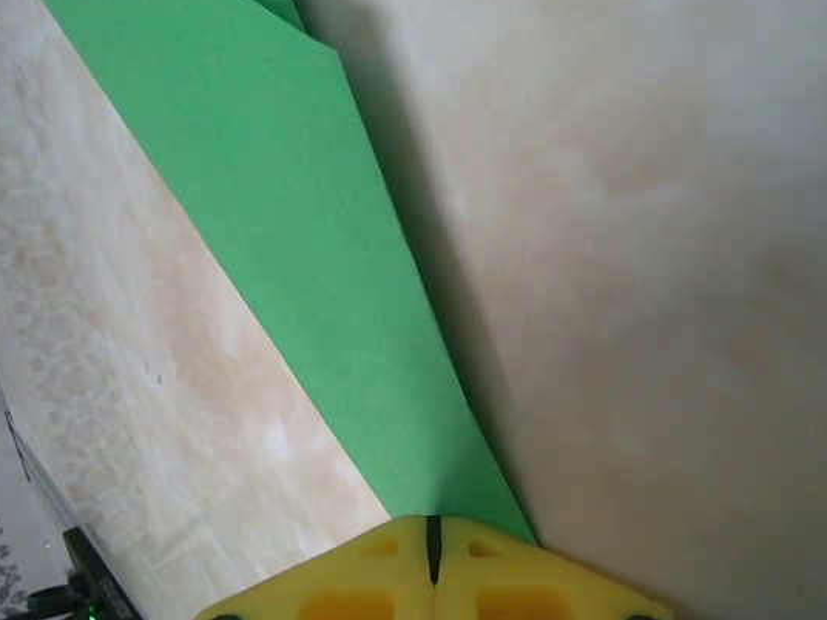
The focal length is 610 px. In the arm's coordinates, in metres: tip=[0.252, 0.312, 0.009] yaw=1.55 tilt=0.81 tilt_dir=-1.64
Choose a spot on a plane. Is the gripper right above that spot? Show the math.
Plane: at (250, 190)
Spot straight below the gripper: (452, 539)
Gap right in the picture ≈ -0.040 m
Gap up in the picture ≈ 0.050 m
Picture right, in the arm's axes = (cos(yaw), sin(yaw)) = (cos(1.55), sin(1.55)) = (0.021, 1.000)
Picture up, in the arm's axes = (-sin(yaw), cos(yaw)) = (-1.000, 0.021)
Move = gap right × picture right + gap up × picture up = -0.040 × (0.021, 1.000) + 0.050 × (-1.000, 0.021) = (-0.051, -0.039) m
Goal = tip + move = (0.252, 0.312) + (-0.051, -0.039) = (0.201, 0.273) m
Length of the move = √((-0.051)² + (-0.039)²) = 0.064 m
Lined up (within 0.02 m)? 0.064 ≥ 0.02, so no
